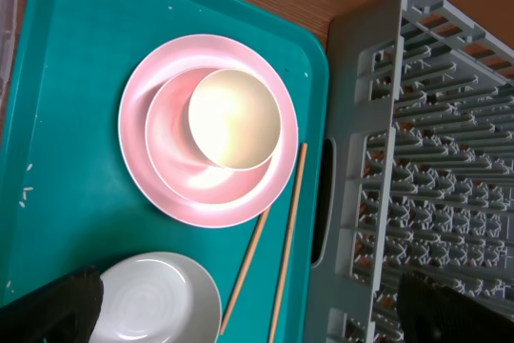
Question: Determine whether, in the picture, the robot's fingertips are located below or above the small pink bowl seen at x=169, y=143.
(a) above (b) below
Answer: b

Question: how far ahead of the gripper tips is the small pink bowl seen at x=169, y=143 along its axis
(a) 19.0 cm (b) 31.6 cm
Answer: a

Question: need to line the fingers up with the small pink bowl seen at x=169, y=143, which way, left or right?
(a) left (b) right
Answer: a

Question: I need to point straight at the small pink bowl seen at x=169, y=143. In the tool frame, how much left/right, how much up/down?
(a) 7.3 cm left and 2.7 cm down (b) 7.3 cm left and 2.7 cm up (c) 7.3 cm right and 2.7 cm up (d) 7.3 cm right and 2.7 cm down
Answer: a

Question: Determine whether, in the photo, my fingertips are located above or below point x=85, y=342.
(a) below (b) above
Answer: b

